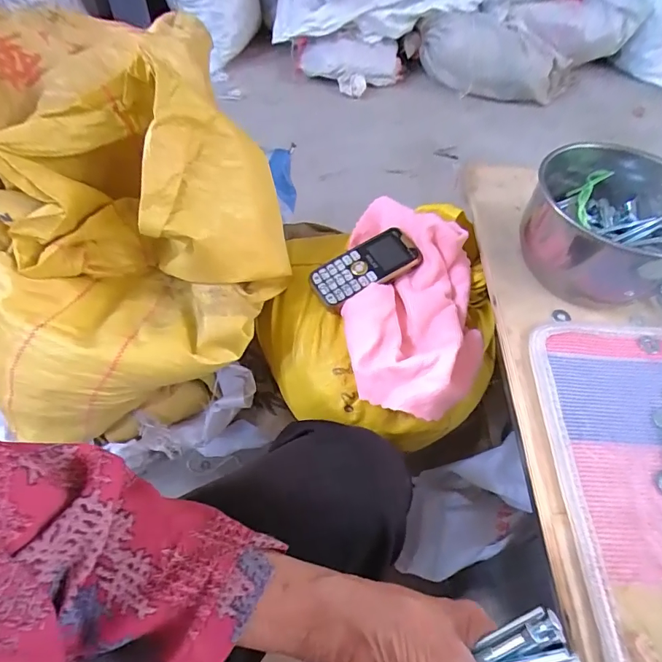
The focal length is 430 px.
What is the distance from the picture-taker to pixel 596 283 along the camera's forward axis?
16.11 inches

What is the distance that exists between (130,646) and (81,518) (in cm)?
9.6

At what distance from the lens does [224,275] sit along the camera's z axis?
1.450 ft

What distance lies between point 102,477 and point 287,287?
29.1cm

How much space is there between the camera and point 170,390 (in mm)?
538

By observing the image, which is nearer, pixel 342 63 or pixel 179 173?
pixel 179 173

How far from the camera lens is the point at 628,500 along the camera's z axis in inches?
12.23

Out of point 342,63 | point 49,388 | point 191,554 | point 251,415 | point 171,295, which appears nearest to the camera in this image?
point 191,554

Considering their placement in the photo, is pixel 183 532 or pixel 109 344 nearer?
pixel 183 532

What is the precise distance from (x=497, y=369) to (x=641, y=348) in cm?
15.3

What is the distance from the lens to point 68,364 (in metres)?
0.419

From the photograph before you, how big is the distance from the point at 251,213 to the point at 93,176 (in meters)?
0.189

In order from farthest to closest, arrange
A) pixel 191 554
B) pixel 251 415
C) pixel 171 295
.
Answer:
pixel 251 415 → pixel 171 295 → pixel 191 554

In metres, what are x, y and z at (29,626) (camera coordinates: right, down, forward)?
(-0.177, 0.174, 0.249)

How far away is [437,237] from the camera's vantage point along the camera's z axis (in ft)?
1.581

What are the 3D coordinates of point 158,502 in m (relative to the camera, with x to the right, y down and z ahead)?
(-0.129, 0.129, 0.320)

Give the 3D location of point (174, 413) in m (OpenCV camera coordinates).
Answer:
(-0.198, 0.106, 0.550)

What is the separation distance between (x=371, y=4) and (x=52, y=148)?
81.83 inches

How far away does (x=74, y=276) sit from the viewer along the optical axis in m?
0.457

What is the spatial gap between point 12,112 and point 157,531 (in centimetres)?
41.7

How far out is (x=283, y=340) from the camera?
1.679 feet

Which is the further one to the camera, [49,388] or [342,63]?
[342,63]

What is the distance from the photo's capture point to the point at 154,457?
0.531 meters
